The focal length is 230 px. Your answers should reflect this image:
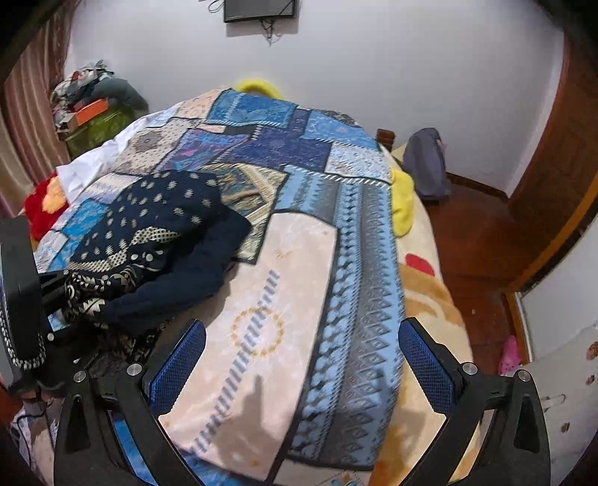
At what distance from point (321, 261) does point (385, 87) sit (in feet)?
4.42

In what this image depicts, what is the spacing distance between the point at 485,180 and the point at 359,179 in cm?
177.9

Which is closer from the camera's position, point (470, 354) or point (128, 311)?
point (128, 311)

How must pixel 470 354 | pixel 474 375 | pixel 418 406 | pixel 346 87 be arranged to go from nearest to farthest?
pixel 474 375
pixel 418 406
pixel 470 354
pixel 346 87

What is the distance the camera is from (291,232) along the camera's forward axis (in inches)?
11.21

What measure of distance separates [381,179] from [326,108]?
112.9 centimetres

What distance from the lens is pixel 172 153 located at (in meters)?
0.49

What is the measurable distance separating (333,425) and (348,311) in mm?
113

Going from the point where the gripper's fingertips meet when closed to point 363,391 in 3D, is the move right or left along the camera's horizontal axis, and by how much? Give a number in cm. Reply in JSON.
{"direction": "right", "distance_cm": 5.3}

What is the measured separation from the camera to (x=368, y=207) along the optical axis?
0.34 meters

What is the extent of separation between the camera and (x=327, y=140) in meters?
0.49

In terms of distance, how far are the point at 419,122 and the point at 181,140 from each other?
138.1cm

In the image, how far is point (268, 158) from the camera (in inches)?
15.72

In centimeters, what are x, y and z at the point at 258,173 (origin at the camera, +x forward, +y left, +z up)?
(35.1, 7.1, 12.8)

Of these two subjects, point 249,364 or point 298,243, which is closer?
point 249,364

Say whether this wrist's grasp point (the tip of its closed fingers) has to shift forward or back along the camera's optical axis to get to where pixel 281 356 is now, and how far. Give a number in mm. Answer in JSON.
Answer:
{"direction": "forward", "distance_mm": 76}

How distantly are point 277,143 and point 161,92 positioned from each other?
4.731ft

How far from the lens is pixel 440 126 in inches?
45.49

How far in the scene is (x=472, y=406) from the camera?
43 mm

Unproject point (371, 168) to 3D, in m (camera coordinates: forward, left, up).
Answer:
(0.407, -0.132, 0.163)

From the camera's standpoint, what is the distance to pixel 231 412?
0.16 metres

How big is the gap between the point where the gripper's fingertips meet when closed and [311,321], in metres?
0.10

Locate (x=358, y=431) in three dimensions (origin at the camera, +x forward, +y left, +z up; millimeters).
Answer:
(151, -49, -155)

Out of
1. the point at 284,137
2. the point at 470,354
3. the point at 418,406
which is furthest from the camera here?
the point at 284,137

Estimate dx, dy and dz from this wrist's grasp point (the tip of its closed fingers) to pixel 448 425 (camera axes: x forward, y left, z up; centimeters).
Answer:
(-8.8, -4.1, -1.3)

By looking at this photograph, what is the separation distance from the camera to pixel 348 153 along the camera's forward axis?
0.44 metres
